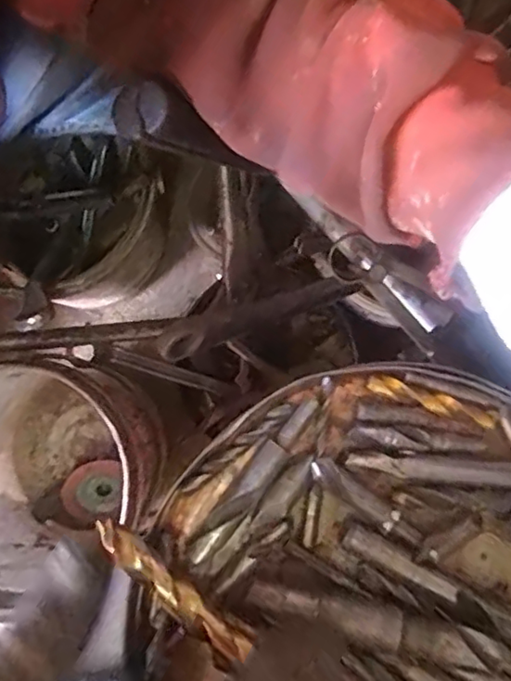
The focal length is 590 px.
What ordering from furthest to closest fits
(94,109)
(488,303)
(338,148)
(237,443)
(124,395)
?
(124,395), (94,109), (237,443), (338,148), (488,303)

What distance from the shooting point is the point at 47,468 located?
654mm

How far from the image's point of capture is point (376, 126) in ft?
0.71

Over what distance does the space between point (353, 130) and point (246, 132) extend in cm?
5.5

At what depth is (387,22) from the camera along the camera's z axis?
197 millimetres

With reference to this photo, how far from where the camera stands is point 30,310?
478mm

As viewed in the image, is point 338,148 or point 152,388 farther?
point 152,388

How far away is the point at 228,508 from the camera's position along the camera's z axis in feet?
0.81

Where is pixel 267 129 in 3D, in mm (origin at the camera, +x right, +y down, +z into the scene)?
(5, -92, 247)

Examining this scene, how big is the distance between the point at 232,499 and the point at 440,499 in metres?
0.09

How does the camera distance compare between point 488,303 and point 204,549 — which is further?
point 204,549

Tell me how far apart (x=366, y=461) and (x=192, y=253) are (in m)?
0.48

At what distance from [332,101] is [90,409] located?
0.52m

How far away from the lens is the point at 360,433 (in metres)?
0.26

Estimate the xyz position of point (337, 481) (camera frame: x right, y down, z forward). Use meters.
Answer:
(0.034, 0.057, 0.248)

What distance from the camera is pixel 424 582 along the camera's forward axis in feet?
0.83

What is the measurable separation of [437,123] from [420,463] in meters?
0.14

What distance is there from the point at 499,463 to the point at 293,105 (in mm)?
176

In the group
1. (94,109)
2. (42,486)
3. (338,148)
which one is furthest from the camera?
(42,486)

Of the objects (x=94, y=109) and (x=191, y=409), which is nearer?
(x=94, y=109)

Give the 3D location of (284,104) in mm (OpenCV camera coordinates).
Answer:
(12, -100, 238)

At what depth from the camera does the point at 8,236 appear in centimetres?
66.3

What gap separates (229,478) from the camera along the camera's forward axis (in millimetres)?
257
